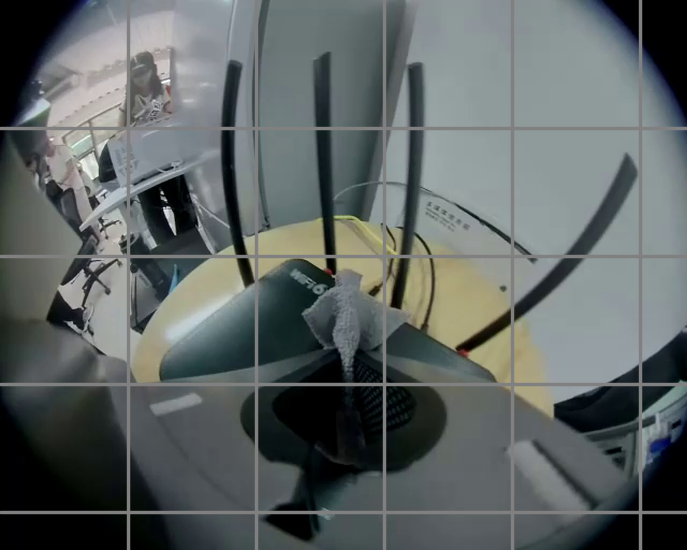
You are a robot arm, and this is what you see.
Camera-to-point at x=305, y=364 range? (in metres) About 0.079 m.
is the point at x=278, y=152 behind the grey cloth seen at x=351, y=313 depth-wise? Yes.
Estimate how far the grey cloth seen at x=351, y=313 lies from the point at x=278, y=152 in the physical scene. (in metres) About 0.323 m.
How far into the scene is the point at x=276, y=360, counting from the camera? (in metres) About 0.101 m.
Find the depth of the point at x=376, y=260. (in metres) About 0.253 m.
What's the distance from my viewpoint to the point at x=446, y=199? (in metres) About 0.287 m.
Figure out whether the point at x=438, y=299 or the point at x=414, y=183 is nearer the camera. The point at x=414, y=183.
